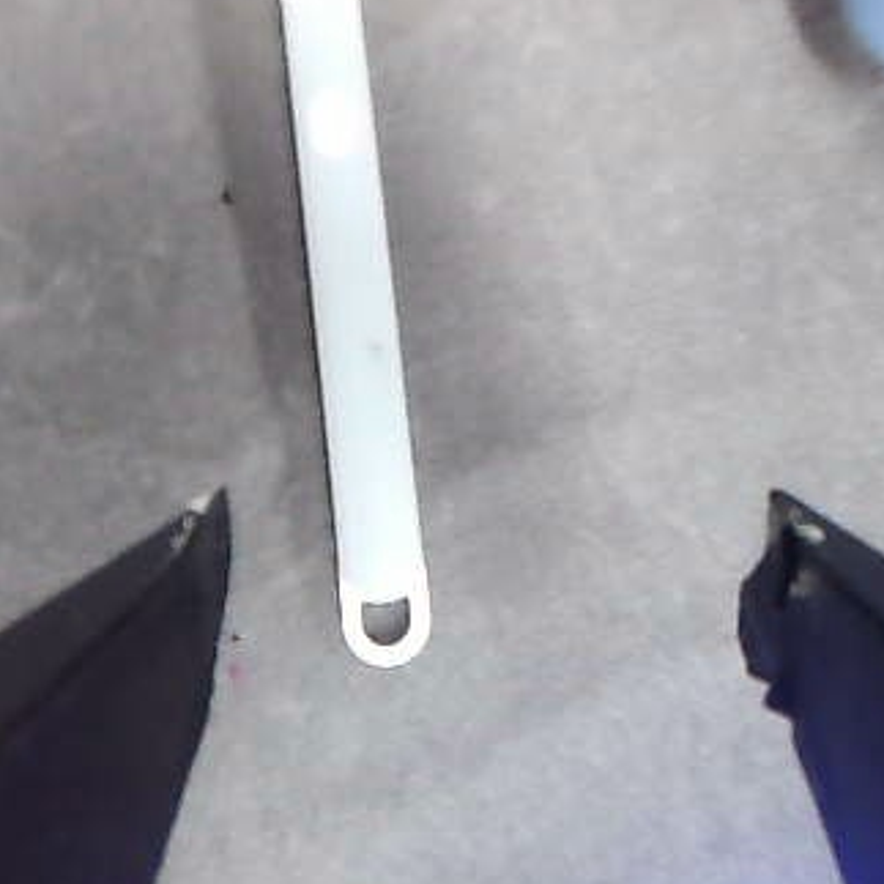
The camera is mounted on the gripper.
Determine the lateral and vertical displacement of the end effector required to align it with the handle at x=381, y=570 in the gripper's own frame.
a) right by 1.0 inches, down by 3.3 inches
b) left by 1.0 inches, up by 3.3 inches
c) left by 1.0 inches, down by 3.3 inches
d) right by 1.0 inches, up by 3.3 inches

c)

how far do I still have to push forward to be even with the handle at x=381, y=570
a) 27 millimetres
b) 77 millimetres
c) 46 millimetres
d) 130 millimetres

d)

